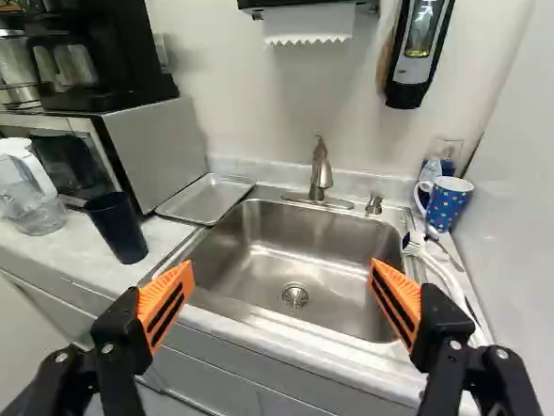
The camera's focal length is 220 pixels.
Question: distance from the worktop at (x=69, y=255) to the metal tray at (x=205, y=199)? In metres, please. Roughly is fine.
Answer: 0.42 m.

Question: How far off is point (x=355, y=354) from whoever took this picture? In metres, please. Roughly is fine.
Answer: 0.38 m.

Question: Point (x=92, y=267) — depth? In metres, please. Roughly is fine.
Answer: 0.58 m.

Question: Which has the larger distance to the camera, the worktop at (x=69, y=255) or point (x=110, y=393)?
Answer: The worktop at (x=69, y=255).

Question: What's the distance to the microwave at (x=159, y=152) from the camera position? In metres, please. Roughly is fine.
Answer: 0.74 m.

